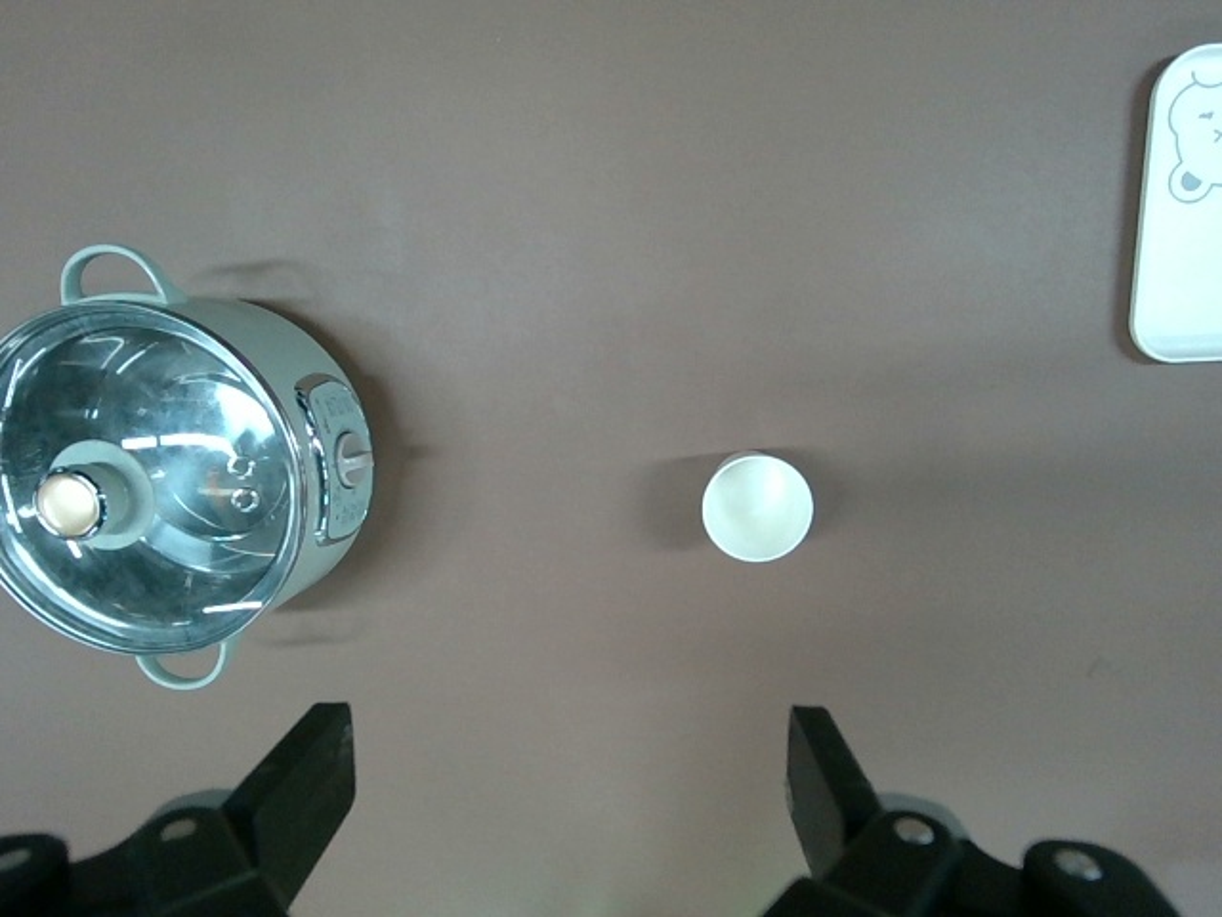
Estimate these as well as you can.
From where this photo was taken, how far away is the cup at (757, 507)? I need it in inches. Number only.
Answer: 21.3
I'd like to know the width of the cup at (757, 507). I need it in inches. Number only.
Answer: 3.0
